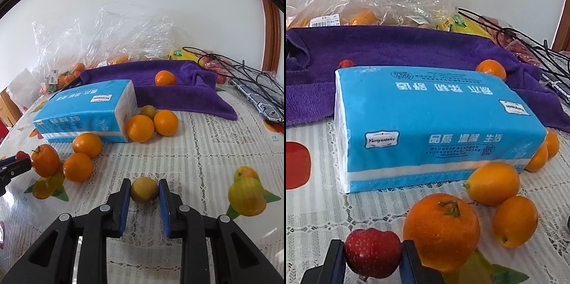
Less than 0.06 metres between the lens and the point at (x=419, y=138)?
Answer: no
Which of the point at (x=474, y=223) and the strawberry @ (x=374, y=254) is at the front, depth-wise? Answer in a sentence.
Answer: The strawberry @ (x=374, y=254) sits closer.
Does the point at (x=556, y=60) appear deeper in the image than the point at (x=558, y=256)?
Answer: yes
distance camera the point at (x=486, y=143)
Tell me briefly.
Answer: 0.175 metres.
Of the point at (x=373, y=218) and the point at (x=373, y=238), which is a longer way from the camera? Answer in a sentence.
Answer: It's the point at (x=373, y=218).
